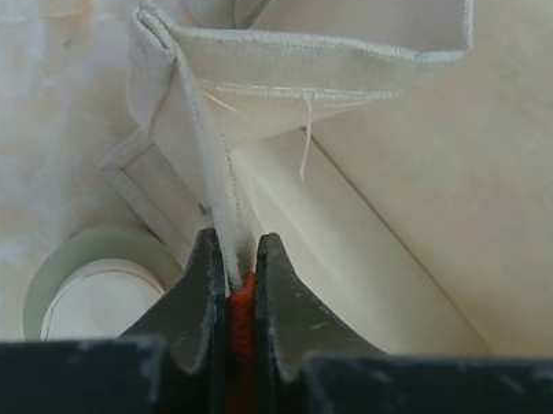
depth to the sage bottle located at <89, 289> - 19 centimeters
camera-to-pixel <55, 177> distance - 32 centimeters
depth reading for pixel <103, 332> - 19 centimeters
straight-line distance pixel <533, 152> to the sage bottle located at <89, 289> - 20 centimeters
